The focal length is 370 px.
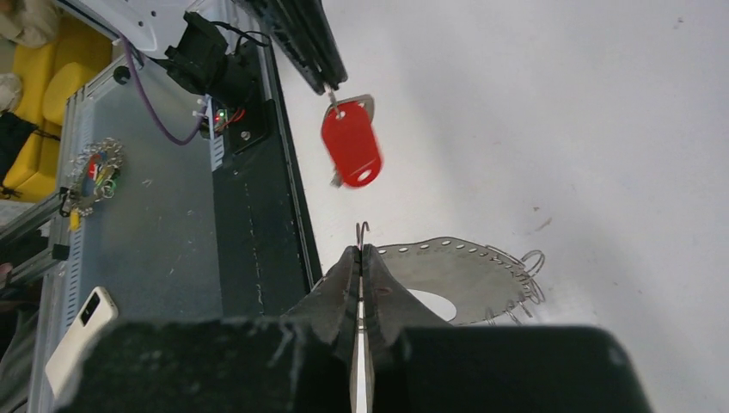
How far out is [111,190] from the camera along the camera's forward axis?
677mm

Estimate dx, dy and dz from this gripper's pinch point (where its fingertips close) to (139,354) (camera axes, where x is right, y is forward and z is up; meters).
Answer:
(-0.018, -0.118, 0.005)

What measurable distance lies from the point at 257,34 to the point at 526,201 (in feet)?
1.649

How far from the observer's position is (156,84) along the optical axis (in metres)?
0.716

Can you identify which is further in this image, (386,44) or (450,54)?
(386,44)

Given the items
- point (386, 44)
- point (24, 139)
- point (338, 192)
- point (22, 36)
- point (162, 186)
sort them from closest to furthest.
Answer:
point (338, 192) < point (386, 44) < point (162, 186) < point (24, 139) < point (22, 36)

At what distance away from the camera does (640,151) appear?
31.3cm

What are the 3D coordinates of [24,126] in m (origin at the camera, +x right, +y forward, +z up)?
(-1.833, 1.979, 0.445)

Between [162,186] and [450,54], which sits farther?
[162,186]

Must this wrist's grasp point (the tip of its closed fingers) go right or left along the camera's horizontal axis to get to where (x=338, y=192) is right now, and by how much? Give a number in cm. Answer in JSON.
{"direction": "left", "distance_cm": 3.1}

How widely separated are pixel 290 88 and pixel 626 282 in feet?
1.514

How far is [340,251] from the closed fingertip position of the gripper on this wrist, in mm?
271

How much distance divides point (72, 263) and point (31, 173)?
172.9 cm

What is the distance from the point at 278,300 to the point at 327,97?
10.59 inches

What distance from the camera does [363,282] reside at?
104 mm

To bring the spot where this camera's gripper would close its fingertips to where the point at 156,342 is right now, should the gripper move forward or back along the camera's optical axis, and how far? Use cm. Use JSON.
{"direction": "back", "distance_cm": 11.7}

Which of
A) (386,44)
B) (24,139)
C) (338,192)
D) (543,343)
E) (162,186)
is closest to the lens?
(543,343)

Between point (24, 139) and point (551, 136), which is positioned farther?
point (24, 139)

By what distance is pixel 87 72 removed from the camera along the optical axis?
2.037m

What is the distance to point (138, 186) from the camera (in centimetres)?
64.4

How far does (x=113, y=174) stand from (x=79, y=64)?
1.921 metres

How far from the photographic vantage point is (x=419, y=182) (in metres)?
0.398

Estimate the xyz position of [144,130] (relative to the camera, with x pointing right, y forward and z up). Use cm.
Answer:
(-41.1, 68.8, 14.8)

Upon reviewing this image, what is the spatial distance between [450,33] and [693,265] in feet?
1.083

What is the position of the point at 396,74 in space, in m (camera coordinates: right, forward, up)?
(0.039, 0.454, 0.166)

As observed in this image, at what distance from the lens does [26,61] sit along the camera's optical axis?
229.4 centimetres

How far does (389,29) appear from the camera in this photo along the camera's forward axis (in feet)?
1.572
